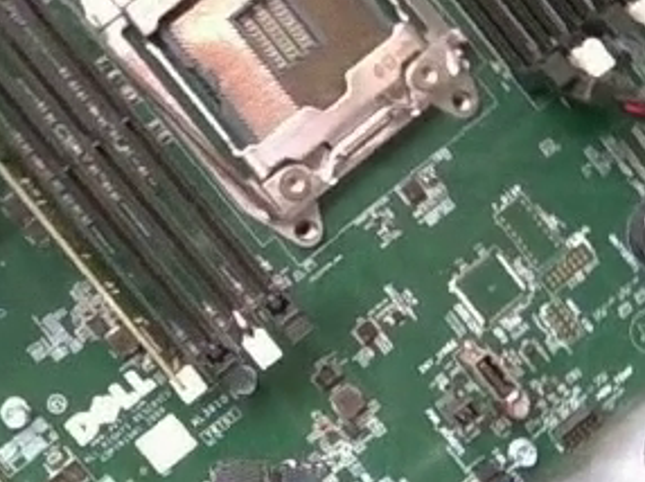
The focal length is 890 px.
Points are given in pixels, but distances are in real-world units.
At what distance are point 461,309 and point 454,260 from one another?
14 millimetres

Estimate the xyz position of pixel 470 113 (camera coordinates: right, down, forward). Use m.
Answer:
(0.040, -0.035, 0.247)

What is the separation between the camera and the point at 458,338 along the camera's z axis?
0.823 ft

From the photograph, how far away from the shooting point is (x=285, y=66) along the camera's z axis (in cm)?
23.8

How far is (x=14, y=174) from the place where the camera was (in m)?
0.226

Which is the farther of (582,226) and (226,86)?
(582,226)

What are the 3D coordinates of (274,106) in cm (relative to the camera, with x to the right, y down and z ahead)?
(-1.3, -3.6, 23.6)

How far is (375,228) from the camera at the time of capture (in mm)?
246

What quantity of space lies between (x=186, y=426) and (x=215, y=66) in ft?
0.320

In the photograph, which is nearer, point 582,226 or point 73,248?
point 73,248

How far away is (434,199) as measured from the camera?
248mm

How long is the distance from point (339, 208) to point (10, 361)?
0.098 metres

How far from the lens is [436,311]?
0.249 metres

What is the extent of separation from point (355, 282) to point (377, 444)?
0.045 m

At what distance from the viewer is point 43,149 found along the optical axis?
227 millimetres

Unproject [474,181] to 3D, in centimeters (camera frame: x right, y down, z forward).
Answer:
(4.1, -1.7, 24.9)

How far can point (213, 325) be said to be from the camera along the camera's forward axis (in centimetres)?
23.4

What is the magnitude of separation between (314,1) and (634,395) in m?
0.141

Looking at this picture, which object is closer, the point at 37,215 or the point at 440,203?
the point at 37,215

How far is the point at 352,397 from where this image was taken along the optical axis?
9.67 inches

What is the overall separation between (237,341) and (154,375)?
0.086 feet
